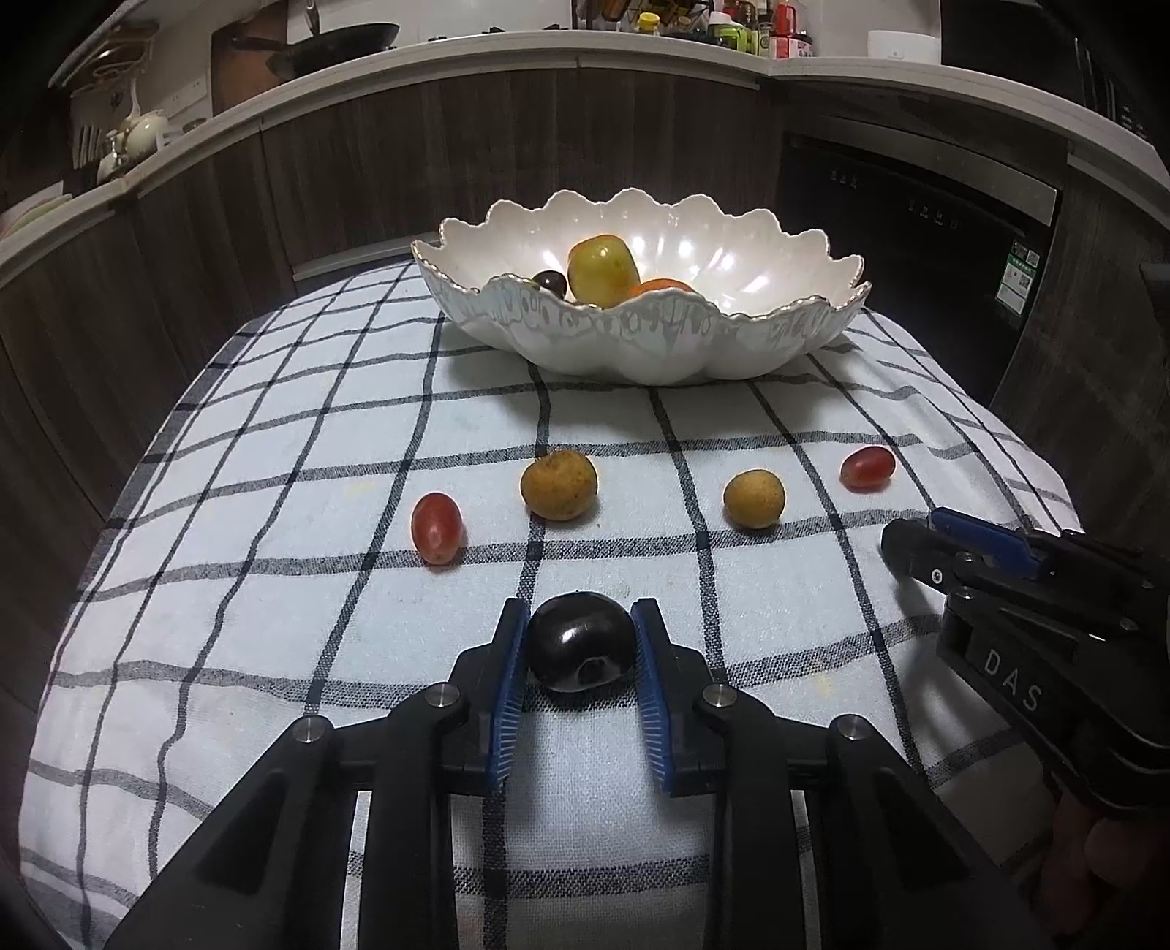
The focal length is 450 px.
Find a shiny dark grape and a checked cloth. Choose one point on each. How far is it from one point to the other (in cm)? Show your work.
Shiny dark grape: at (582, 650), depth ≈ 10.2 cm
Checked cloth: at (291, 658), depth ≈ 12.4 cm
Offset across the image ≈ 10.1 cm
Depth offset = 12.4 - 10.2 = 2.2 cm
Distance = √(offset across the image² + depth offset²) = √(10.1² + 2.2²) = 10.3 cm
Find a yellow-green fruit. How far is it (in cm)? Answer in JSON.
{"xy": [602, 268], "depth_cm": 25.0}
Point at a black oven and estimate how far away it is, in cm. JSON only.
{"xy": [915, 219], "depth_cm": 40.0}
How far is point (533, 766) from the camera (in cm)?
10.5
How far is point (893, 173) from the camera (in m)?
0.40
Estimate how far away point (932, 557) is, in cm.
11.3
